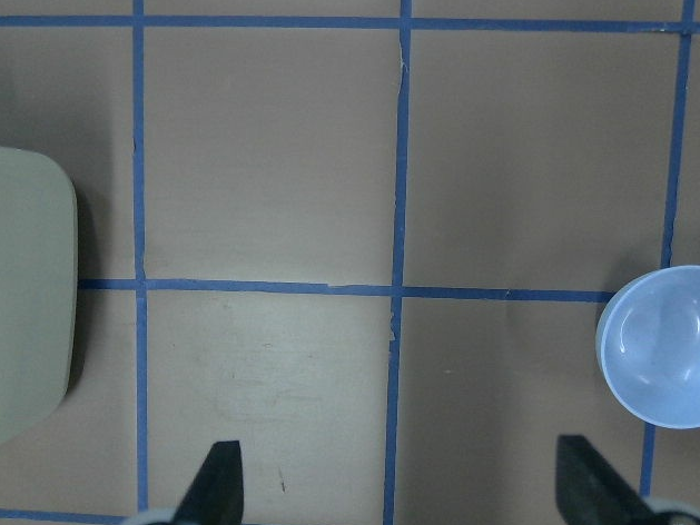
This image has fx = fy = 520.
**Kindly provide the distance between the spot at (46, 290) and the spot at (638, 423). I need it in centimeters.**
54.3 cm.

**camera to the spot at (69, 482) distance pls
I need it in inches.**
20.2 in.

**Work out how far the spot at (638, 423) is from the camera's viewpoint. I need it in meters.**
0.480 m.

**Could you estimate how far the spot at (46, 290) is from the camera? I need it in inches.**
17.2 in.

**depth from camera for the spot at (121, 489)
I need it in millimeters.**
510 mm.

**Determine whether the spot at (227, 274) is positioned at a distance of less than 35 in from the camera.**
Yes.

